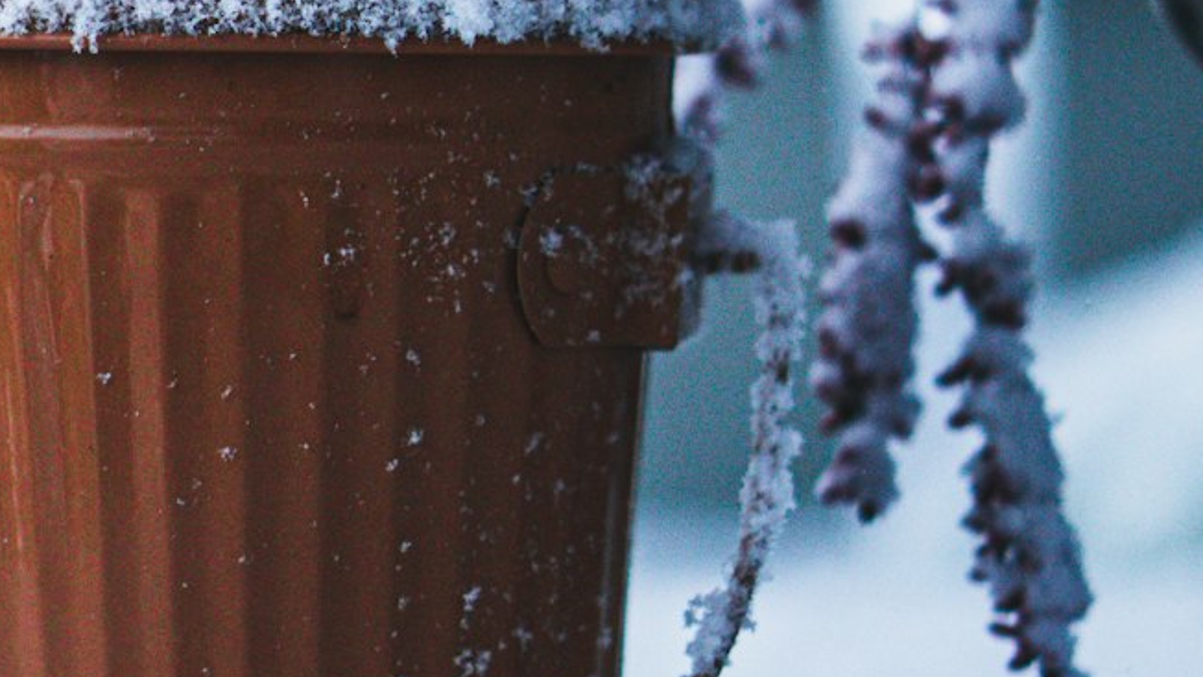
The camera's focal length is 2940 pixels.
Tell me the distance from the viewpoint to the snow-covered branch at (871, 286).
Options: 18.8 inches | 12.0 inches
12.0 inches
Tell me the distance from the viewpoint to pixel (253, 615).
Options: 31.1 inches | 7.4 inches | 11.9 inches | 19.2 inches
11.9 inches
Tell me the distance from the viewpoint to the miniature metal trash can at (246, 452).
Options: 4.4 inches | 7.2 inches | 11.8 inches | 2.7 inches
11.8 inches
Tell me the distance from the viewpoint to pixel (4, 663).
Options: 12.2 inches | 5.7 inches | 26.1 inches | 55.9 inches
12.2 inches
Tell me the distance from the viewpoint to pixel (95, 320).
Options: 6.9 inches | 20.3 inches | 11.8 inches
11.8 inches
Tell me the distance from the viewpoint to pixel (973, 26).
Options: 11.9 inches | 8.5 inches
11.9 inches
